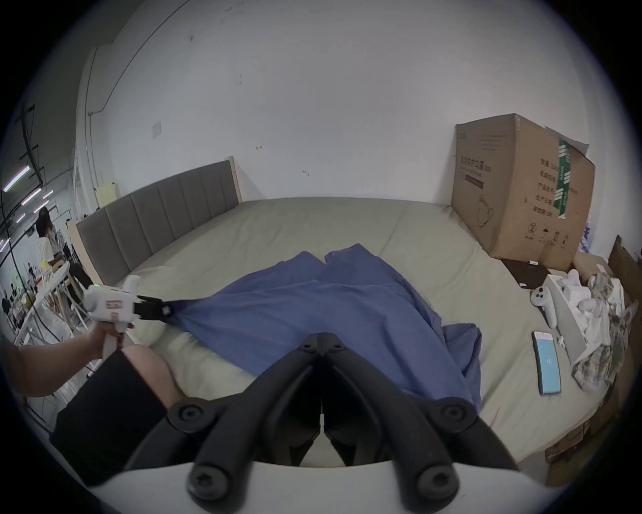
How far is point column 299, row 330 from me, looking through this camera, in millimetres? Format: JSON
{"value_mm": 350}
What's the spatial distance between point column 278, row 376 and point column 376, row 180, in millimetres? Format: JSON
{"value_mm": 1163}
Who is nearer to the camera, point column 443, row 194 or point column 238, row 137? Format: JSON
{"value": "point column 443, row 194"}
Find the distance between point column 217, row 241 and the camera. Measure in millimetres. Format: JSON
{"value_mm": 759}
